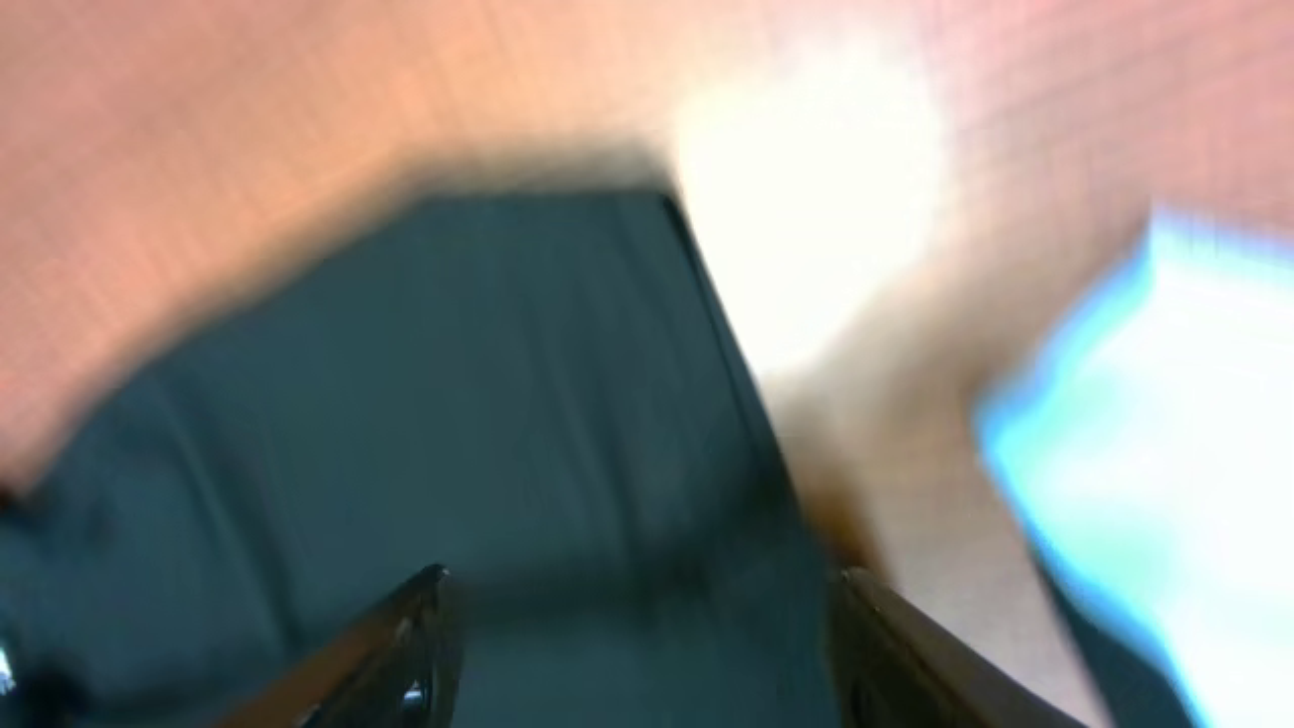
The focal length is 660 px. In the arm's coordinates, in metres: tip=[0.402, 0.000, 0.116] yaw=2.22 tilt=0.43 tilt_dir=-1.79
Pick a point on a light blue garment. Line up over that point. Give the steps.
Light blue garment: pixel (1139, 425)
Where the gripper would land: (752, 433)
Gap right in the picture: about 0.103 m
Gap up in the picture: about 0.011 m
Picture right, in the arm's axes = (cos(yaw), sin(yaw)) = (cos(2.22), sin(2.22)) = (-0.605, 0.797)
Picture up, in the arm's axes = (-sin(yaw), cos(yaw)) = (-0.797, -0.605)
Move = gap right * picture right + gap up * picture up = 0.103 * (-0.605, 0.797) + 0.011 * (-0.797, -0.605) = (-0.071, 0.075) m
New position = tip + move = (0.402, 0.000) + (-0.071, 0.075) = (0.331, 0.075) m
Length of the move = sqrt((-0.071)^2 + 0.075^2) = 0.103 m
Lined up already (within 0.02 m)? 0.103 >= 0.02, so no
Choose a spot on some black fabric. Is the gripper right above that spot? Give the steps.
Black fabric: pixel (470, 407)
Where the gripper would land: (752, 433)
Gap right in the picture: about -0.105 m
Gap up in the picture: about 0.002 m
Picture right, in the arm's axes = (cos(yaw), sin(yaw)) = (cos(2.22), sin(2.22)) = (-0.605, 0.797)
Picture up, in the arm's axes = (-sin(yaw), cos(yaw)) = (-0.797, -0.605)
Move = gap right * picture right + gap up * picture up = -0.105 * (-0.605, 0.797) + 0.002 * (-0.797, -0.605) = (0.062, -0.085) m
New position = tip + move = (0.402, 0.000) + (0.062, -0.085) = (0.464, -0.085) m
Length of the move = sqrt(0.062^2 + (-0.085)^2) = 0.105 m
Lined up (within 0.02 m)? 0.105 >= 0.02, so no
